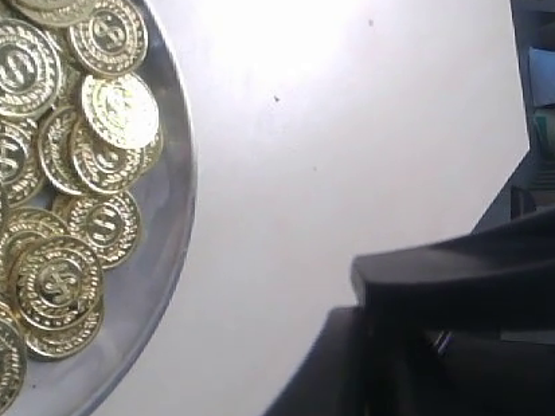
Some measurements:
[request] To get the plate at (61, 392) more centred, should the arm rotate the camera a bit right?
[reply] no
[request] Moving sideways, through which edge could the gold coin at (55, 281) leave the frame only after the longer trip: left or right?
[reply] right
